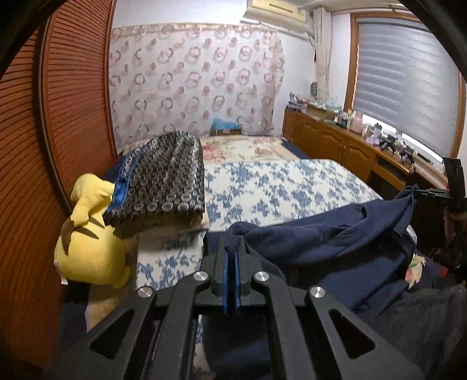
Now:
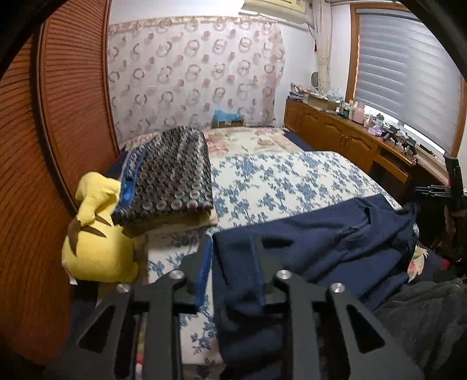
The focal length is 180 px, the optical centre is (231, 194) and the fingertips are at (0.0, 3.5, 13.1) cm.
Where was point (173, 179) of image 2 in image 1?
[165, 182]
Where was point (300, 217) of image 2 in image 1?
[293, 222]
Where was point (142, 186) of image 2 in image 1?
[135, 188]
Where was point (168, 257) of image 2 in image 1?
[158, 260]
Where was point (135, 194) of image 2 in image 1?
[128, 195]
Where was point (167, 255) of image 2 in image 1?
[157, 258]
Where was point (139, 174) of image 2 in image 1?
[133, 176]
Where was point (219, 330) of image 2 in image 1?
[205, 335]
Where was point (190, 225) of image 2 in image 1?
[181, 228]
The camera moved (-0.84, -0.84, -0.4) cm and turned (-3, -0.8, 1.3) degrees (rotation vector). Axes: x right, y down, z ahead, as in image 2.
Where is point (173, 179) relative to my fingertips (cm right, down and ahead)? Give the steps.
Same point in image 1: (165, 182)
Lens distortion: small
Corrected for the turn = (165, 182) rotated by (3, 0.8, -1.3) degrees = (167, 174)
Parallax in x = 167 − 173 = -6 px, too small to triangulate
Depth ≈ 29.8 cm
Right of the camera ≈ -10.0 cm
Down from the camera ≈ -2.5 cm
Offset = (right, down, depth) − fingertips = (-10.0, -2.5, 29.8) − (0.0, 3.5, 13.1) = (-10.0, -6.0, 16.7) cm
Is that point where the fingertips would close? no
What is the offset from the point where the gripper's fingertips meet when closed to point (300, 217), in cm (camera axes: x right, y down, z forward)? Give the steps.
Same point in image 1: (293, 222)
Lens distortion: small
Corrected for the turn = (293, 222) rotated by (3, 0.8, -1.3) degrees = (296, 211)
Parallax in y = 211 − 217 = -6 px, too small to triangulate
Depth ≈ 32.7 cm
Right of the camera ≈ 13.3 cm
Down from the camera ≈ 4.4 cm
Offset = (right, down, depth) − fingertips = (13.3, 4.4, 32.7) − (0.0, 3.5, 13.1) = (13.3, 0.9, 19.6) cm
Is that point where the fingertips would close? no
